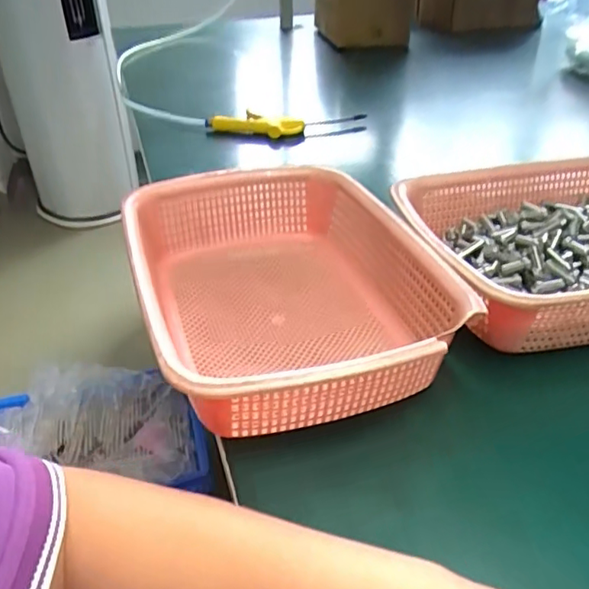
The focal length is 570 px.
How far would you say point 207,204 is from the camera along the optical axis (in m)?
0.56

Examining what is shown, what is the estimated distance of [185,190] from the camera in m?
0.54

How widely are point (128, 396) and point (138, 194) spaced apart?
0.76 metres

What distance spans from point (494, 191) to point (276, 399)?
34.9 cm

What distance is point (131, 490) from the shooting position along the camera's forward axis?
274mm

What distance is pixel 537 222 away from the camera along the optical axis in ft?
1.73

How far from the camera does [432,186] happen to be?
54.4 cm

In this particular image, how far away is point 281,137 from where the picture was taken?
812 millimetres

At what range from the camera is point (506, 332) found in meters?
0.43

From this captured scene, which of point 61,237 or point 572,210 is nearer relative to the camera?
point 572,210

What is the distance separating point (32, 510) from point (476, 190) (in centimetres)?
47.6

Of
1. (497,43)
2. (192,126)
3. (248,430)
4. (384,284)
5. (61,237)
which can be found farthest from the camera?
(61,237)

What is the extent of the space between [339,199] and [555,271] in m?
0.20

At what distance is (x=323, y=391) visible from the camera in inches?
13.77

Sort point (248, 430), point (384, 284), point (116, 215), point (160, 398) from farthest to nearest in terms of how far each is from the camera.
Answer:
point (116, 215)
point (160, 398)
point (384, 284)
point (248, 430)

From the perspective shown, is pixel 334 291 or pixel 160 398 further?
pixel 160 398

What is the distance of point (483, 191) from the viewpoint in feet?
1.86

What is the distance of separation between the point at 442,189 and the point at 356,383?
0.895 feet

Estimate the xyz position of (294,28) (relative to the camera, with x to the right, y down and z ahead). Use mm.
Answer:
(-1, -581, 1250)

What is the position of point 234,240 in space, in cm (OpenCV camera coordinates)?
(-5.9, -5.3, 56.7)

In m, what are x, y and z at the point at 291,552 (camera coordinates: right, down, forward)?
(-0.001, 0.108, 0.240)

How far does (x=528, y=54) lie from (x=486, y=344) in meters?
1.08
